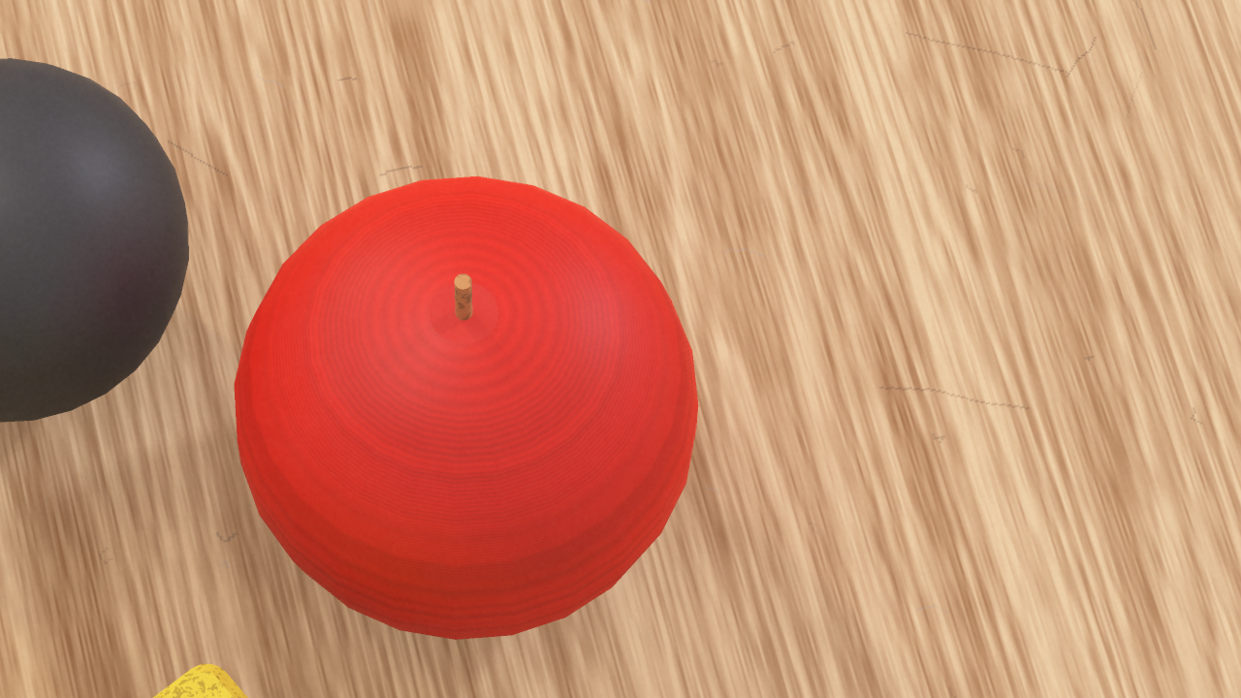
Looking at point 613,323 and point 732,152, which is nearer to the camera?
point 613,323

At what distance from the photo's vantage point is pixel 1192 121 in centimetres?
71.6

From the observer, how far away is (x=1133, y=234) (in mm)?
706

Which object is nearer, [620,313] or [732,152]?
[620,313]

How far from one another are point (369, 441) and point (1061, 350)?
0.132m

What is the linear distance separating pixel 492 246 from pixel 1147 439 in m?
0.123

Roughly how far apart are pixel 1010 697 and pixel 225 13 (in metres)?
0.176

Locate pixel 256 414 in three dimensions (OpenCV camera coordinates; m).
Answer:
(-0.054, 0.010, 0.637)

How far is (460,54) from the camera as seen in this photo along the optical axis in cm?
71.8

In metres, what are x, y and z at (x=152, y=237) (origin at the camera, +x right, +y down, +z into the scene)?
(-0.071, -0.017, 0.655)

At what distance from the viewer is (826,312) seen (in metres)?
0.699

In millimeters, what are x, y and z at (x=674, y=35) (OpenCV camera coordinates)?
(9, -53, 721)

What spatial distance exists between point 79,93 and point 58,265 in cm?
3.0

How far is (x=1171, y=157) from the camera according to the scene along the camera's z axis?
71.3 centimetres

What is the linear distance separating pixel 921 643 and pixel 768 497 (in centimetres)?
3.4

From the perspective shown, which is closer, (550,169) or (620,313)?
(620,313)

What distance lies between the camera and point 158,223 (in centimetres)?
65.7

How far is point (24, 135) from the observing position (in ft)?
2.121

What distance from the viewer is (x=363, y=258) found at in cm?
63.3

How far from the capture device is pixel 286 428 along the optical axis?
63.0 centimetres

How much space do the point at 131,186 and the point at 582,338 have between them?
3.03 inches
